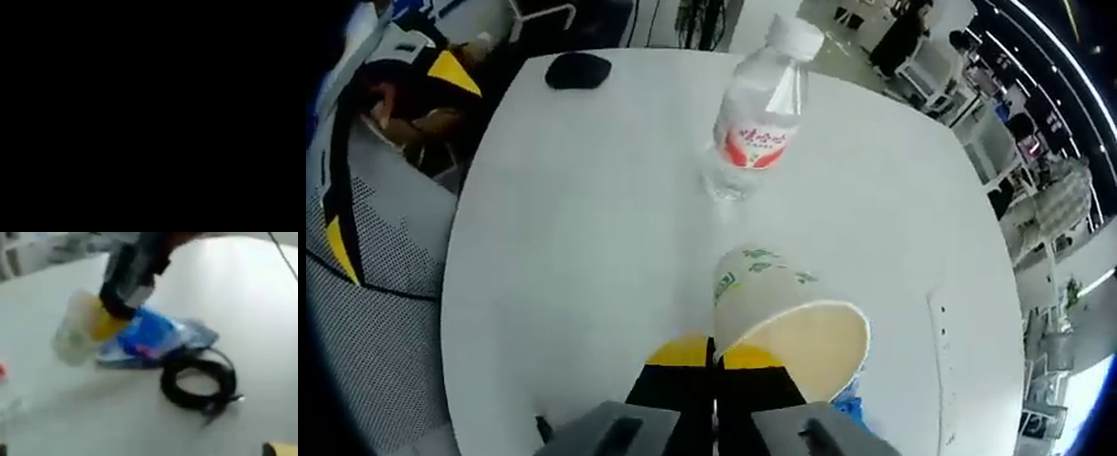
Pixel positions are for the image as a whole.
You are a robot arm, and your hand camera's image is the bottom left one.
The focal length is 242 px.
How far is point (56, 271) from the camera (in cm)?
101.8
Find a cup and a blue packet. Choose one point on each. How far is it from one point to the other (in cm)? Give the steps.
Cup: at (74, 322), depth ≈ 28.3 cm
Blue packet: at (158, 337), depth ≈ 37.9 cm
Difference in the image plane ≈ 11.2 cm
Depth difference = 37.9 − 28.3 = 9.6 cm
Distance = √(difference in the image plane² + depth difference²) = √(11.2² + 9.6²) = 14.8 cm
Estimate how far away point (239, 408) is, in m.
0.286
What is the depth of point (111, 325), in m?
0.278
